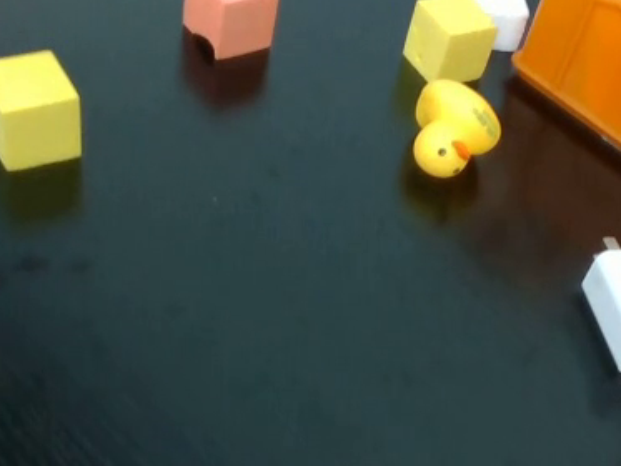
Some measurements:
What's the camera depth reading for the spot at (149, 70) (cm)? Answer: Estimated at 53.7 cm.
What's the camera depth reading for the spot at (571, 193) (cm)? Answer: Estimated at 54.6 cm.
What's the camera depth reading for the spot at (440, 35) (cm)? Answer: Estimated at 56.8 cm.
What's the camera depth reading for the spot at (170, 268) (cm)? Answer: Estimated at 45.0 cm.
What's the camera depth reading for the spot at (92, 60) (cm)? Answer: Estimated at 53.2 cm.
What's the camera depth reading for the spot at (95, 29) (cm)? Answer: Estimated at 55.0 cm.
